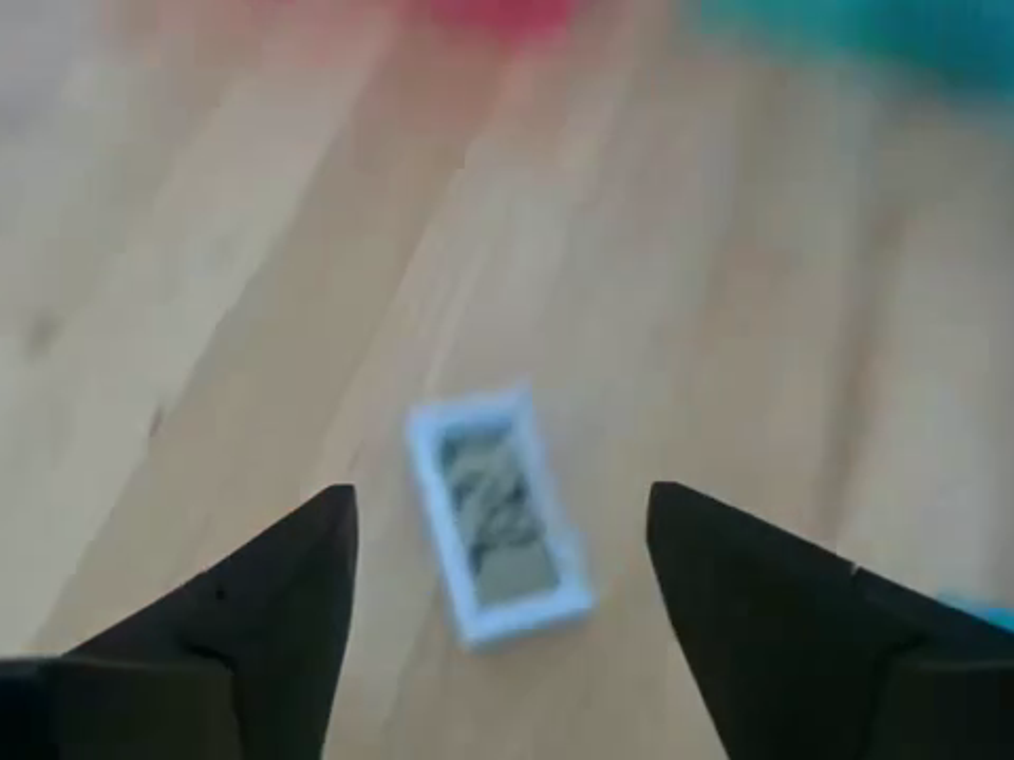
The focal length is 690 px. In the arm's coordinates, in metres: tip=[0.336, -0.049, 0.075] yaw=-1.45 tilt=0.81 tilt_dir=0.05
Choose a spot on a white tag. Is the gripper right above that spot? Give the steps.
White tag: at (495, 514)
Going straight down, the gripper lands at: (456, 588)
Offset right in the image: about 0.010 m
Offset up in the image: about 0.020 m
Image right, in the arm's axes = (cos(yaw), sin(yaw)) = (cos(-1.45), sin(-1.45)) = (0.121, -0.993)
Image up, in the arm's axes = (-sin(yaw), cos(yaw)) = (0.993, 0.121)
Move = offset right * image right + offset up * image up = 0.010 * (0.121, -0.993) + 0.020 * (0.993, 0.121) = (0.021, -0.008) m
New position = tip + move = (0.336, -0.049) + (0.021, -0.008) = (0.357, -0.057) m
Length of the move = sqrt(0.021^2 + (-0.008)^2) = 0.022 m
Lined up (within 0.02 m)? 0.022 >= 0.02, so no
